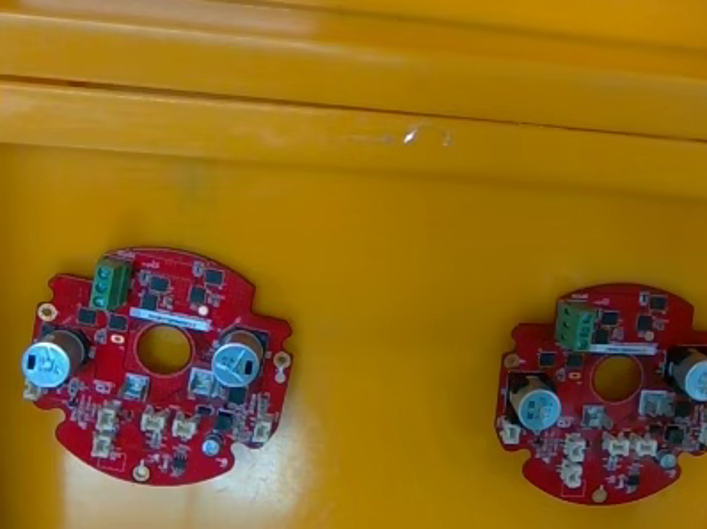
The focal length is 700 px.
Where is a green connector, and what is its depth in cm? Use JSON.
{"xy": [111, 283], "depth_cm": 23.8}
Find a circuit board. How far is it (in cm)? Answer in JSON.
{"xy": [613, 393], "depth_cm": 27.4}
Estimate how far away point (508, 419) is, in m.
0.266
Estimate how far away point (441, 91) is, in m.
0.171
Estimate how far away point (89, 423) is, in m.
0.255
